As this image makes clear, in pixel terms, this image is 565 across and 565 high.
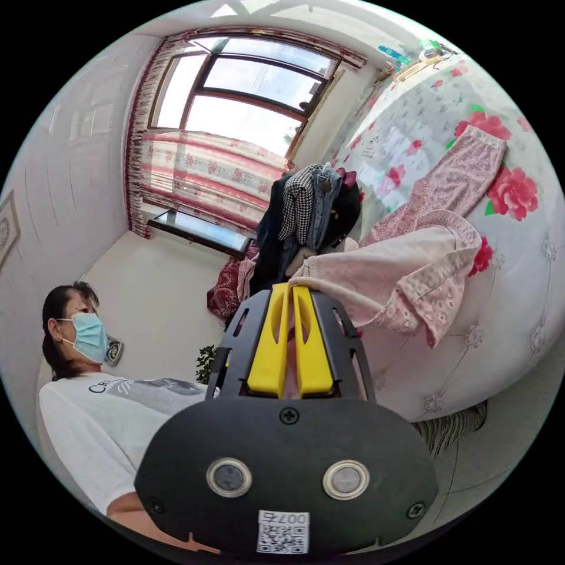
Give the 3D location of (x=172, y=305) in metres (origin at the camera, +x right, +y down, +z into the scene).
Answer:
(-1.320, 0.209, 1.701)

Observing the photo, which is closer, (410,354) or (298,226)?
(410,354)

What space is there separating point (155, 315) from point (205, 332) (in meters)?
0.640

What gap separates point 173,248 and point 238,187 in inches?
53.68

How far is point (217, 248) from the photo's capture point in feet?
5.971

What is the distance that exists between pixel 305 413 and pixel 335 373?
0.88 inches

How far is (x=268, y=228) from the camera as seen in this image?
669 mm

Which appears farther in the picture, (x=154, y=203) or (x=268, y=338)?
(x=154, y=203)

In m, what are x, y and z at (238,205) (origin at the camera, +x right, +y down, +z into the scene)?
(-0.520, -0.944, 1.725)

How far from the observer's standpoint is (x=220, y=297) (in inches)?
64.33

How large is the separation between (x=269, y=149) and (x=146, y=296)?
2.212m

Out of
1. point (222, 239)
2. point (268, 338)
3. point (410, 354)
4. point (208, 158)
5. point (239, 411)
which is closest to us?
point (239, 411)

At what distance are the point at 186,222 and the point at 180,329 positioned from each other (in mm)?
1426

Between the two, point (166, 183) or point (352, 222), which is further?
point (166, 183)

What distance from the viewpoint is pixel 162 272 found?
1.853m

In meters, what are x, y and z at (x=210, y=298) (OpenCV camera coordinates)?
(-0.862, 0.124, 1.825)

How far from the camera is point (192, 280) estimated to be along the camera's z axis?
6.475ft

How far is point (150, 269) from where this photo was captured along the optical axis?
5.901 feet

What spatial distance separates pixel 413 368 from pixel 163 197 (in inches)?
103.61

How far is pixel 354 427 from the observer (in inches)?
1.53

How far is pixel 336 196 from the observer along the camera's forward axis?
50.7 cm

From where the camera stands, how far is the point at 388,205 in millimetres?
391

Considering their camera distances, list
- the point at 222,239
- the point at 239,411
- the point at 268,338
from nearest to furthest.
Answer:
the point at 239,411
the point at 268,338
the point at 222,239
